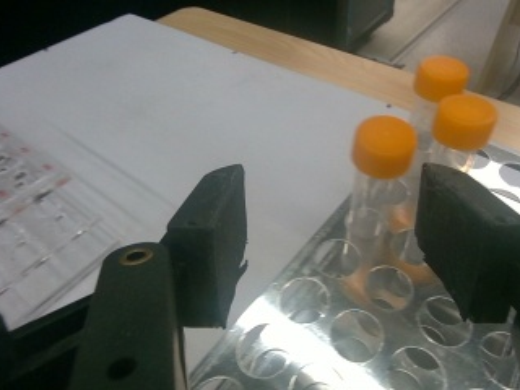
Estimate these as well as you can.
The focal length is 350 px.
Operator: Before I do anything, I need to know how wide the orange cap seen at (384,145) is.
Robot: about 2.0 cm
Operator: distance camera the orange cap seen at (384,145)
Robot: about 11.5 cm
